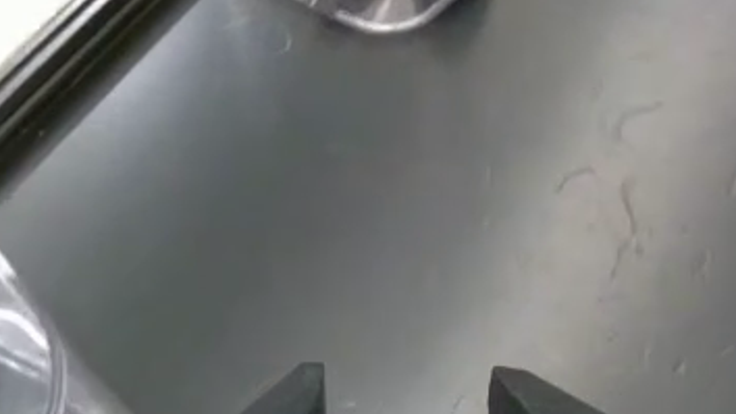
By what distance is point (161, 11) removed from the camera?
14.48 inches

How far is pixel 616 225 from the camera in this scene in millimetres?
246

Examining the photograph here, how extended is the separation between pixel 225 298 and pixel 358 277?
0.051 metres

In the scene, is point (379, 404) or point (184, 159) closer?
point (379, 404)

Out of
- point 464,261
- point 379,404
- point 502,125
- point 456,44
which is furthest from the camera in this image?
point 456,44

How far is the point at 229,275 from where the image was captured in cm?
25.8

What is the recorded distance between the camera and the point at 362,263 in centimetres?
25.2

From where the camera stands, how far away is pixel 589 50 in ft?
0.986

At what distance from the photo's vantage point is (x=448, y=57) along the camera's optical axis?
31.2cm

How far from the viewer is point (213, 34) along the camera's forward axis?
1.143 feet

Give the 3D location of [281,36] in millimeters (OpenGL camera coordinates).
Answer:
(-43, 83, -339)

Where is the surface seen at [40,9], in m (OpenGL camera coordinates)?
(-0.917, 0.549, -1.906)

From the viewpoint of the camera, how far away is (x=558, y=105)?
28.5 centimetres

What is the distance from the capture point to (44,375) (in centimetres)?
24.2

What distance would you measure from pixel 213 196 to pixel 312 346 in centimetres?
8.6

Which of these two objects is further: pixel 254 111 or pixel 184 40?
pixel 184 40

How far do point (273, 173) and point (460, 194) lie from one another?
0.260ft

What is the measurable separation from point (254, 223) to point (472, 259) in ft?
0.290

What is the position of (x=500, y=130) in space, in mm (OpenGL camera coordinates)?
(54, 31, -281)

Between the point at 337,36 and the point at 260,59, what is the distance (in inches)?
1.52

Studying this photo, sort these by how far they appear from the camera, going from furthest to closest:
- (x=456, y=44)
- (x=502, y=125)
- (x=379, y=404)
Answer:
(x=456, y=44) → (x=502, y=125) → (x=379, y=404)

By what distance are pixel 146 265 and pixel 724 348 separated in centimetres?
21.0

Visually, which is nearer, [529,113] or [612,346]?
[612,346]
